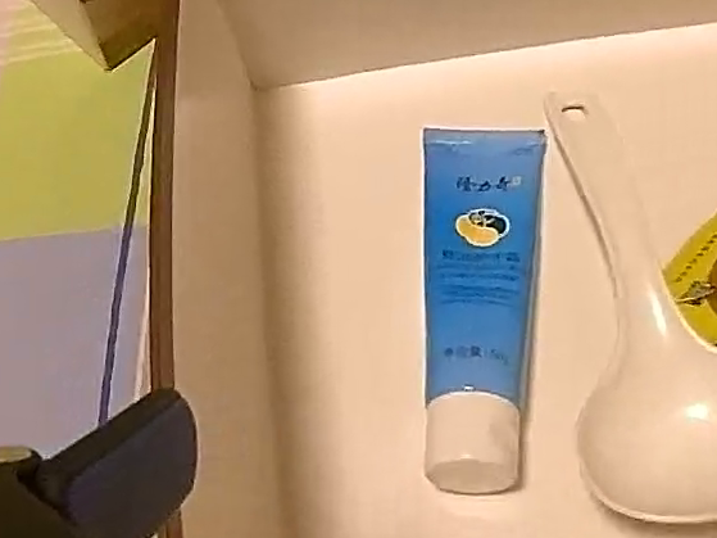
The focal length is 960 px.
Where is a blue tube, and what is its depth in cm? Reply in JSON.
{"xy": [484, 179], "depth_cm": 34.6}
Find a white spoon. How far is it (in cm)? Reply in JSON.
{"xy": [676, 416], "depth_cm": 28.4}
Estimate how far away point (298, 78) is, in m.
0.38
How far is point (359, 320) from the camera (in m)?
0.33
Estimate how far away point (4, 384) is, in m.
0.31
